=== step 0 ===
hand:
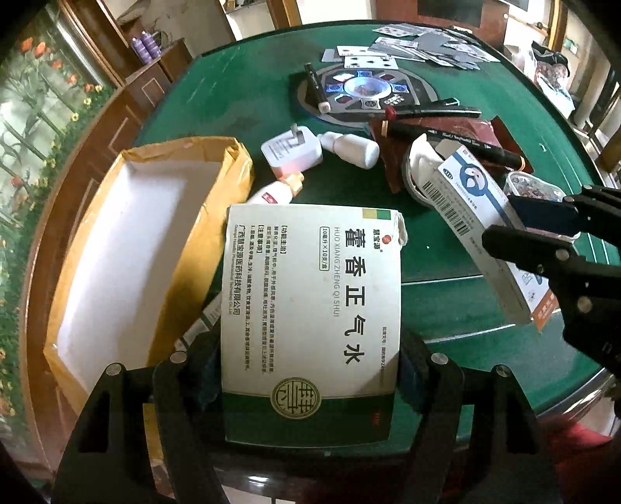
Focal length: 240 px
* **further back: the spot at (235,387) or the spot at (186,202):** spot at (186,202)
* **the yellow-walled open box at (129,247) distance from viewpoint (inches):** 8.8
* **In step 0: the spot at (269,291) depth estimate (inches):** 3.3
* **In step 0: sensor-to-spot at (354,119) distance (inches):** 9.3
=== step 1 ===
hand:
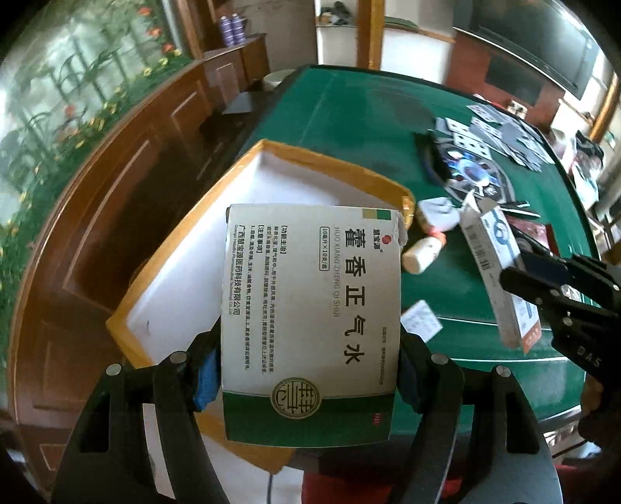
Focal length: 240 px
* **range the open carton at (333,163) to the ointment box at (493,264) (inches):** 8.6
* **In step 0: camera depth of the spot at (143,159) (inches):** 9.8
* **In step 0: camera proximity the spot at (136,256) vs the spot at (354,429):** spot at (354,429)
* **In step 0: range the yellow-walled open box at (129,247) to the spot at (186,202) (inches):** 3.7
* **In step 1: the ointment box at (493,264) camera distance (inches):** 5.5
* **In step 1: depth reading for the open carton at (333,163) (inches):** 11.2
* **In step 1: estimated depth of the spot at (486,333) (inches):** 8.4
